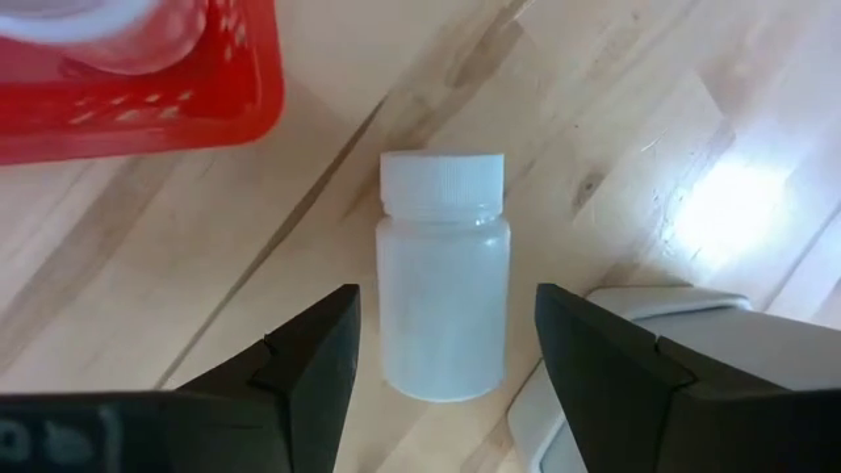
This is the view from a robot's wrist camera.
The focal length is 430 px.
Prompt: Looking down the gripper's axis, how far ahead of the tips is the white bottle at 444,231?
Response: To be level with the white bottle at 444,231, the gripper must still advance 1 cm.

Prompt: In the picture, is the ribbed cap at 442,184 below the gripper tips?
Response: No.

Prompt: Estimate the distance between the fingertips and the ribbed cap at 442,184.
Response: Measured from the fingertips, the ribbed cap at 442,184 is 3 cm away.

